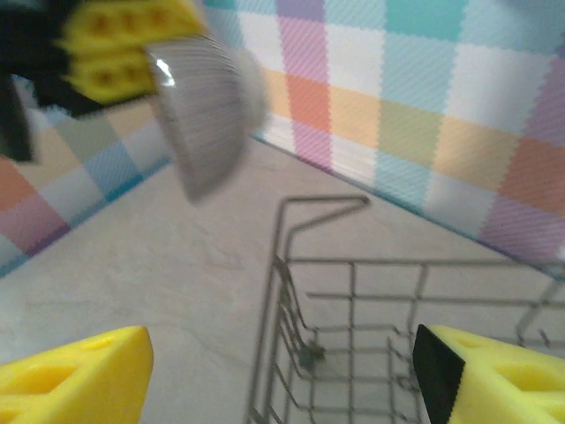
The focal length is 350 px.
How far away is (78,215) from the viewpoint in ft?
2.27

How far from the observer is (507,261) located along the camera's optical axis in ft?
1.50

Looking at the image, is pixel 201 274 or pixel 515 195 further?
pixel 201 274

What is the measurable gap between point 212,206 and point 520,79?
1.550ft

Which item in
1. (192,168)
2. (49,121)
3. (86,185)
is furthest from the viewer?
(86,185)

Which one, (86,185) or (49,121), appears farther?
(86,185)

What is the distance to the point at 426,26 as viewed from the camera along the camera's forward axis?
37.4cm

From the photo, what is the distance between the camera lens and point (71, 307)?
0.52m

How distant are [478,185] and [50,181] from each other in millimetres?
699

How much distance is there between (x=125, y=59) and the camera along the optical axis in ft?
0.47

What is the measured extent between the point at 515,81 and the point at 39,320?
27.21 inches

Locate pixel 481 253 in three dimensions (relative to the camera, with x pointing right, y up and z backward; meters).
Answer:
(0.280, -0.056, -0.474)

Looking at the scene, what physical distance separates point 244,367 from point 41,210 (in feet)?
1.61

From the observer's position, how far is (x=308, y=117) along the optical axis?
59.3 cm

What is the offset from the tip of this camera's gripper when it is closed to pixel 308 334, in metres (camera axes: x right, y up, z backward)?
(0.037, -0.118, -0.344)

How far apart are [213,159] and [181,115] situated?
27mm

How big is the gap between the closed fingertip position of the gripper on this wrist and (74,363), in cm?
4.9

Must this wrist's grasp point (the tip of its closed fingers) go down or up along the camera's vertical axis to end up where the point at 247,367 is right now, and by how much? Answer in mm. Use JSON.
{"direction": "down", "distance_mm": 152}

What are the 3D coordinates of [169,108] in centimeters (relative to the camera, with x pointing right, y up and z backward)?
(-4.8, 4.6, -15.1)

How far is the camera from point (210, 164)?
17.2 centimetres

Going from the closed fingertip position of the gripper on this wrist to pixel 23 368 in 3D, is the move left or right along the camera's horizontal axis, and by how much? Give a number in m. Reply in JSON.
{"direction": "left", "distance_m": 0.052}

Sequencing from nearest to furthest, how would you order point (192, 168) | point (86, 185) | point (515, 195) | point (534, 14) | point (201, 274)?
point (192, 168)
point (534, 14)
point (515, 195)
point (201, 274)
point (86, 185)

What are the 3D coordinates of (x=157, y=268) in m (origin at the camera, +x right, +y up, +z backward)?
(-0.191, -0.088, -0.546)

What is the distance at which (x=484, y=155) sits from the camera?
0.42m

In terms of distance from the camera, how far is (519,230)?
1.479 ft

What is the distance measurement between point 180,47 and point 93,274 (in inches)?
20.22
